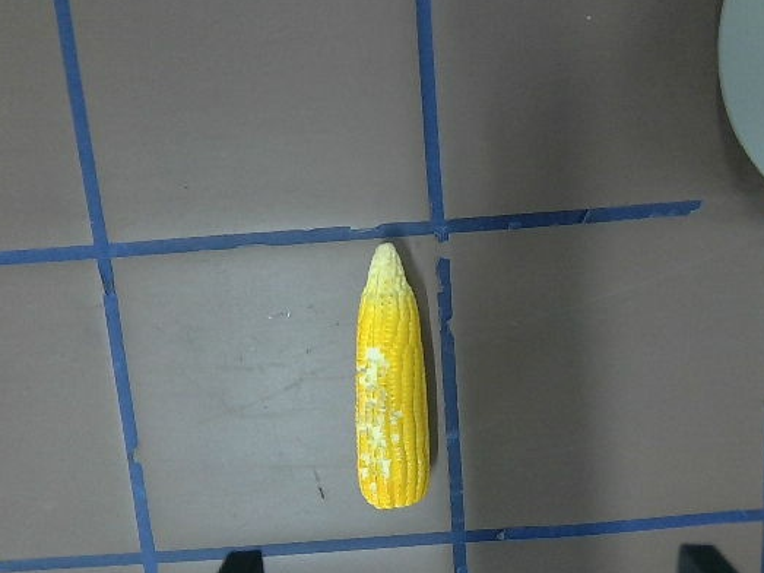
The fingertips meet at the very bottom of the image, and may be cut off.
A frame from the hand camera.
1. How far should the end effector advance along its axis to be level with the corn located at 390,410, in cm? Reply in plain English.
The corn located at 390,410: 30.2 centimetres.
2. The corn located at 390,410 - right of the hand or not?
no
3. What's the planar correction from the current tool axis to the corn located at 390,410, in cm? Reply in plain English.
Move 2.8 centimetres left and 3.6 centimetres down.
